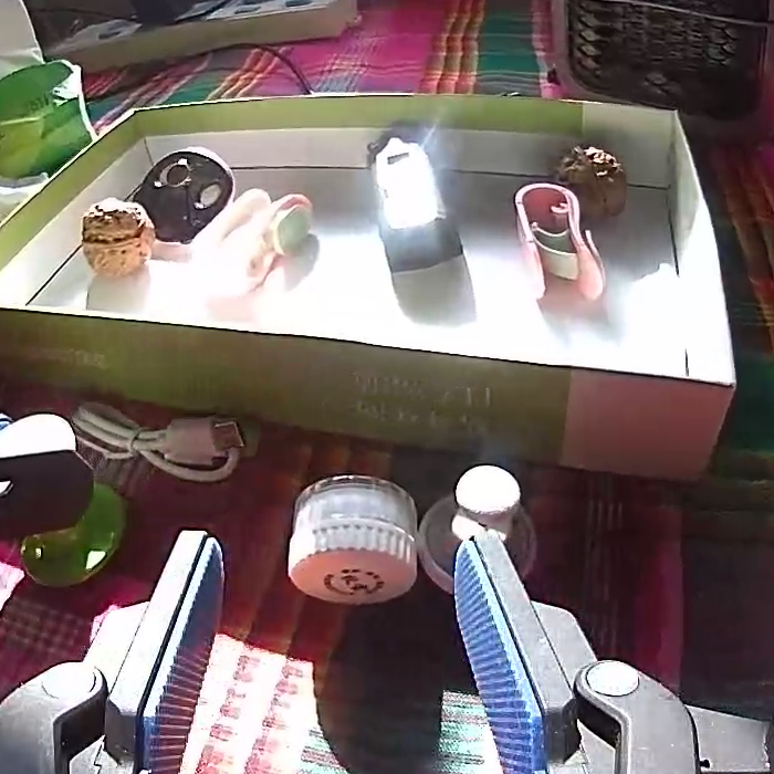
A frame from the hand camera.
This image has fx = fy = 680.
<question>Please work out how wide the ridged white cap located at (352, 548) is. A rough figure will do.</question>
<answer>25 millimetres</answer>
